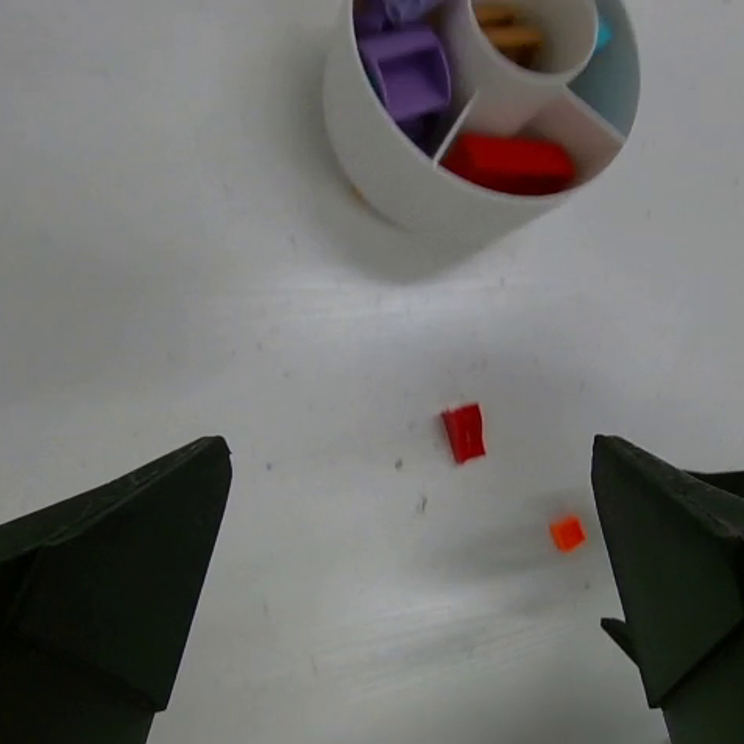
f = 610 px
how far is the small orange lego at (570, 534) in front of gripper along the direction its pointing
(Unit: millimeters) Roughly is fine. Answer in JSON.
=> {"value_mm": 80}
tool tip to the red lego at (462, 421), distance please
(Unit: millimeters) Roughly is fine. Answer in JSON.
=> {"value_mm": 195}
In order to align with the small orange lego at (570, 534), should the arm translate left or right? Answer in JSON.
=> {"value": "right"}
